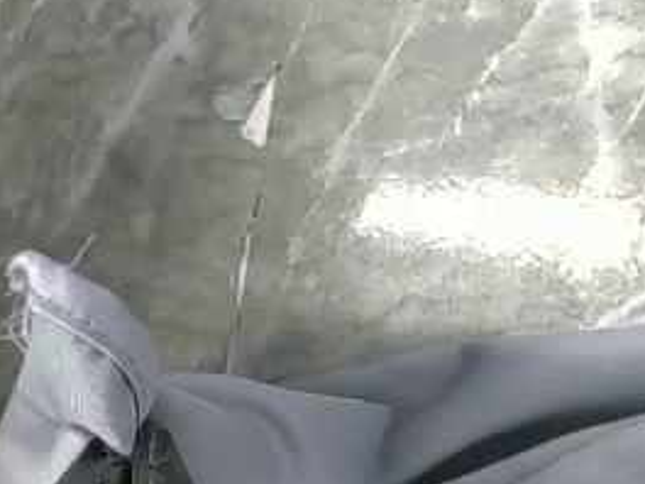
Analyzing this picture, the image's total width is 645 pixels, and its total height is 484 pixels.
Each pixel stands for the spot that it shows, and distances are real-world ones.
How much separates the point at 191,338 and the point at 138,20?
99 millimetres

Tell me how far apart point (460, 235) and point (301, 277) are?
45 millimetres

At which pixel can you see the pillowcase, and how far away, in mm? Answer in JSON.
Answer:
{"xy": [587, 458], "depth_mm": 216}

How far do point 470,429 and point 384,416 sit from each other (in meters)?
0.021

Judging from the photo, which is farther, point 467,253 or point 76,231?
point 76,231

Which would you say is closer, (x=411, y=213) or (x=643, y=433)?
(x=643, y=433)

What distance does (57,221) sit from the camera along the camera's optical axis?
12.07 inches

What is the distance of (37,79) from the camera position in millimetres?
315

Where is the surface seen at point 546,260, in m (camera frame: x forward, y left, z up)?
(0.235, -0.051, -0.005)

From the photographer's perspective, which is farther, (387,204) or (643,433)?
(387,204)

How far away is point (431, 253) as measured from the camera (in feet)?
0.814

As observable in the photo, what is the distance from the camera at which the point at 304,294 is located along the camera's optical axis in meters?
0.263

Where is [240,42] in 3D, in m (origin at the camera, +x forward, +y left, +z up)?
(0.279, 0.024, 0.056)

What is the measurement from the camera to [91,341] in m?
0.146

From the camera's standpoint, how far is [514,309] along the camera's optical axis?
0.778 feet

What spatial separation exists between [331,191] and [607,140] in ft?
0.227

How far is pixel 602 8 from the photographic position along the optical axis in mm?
234

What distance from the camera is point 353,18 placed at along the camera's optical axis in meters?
0.263
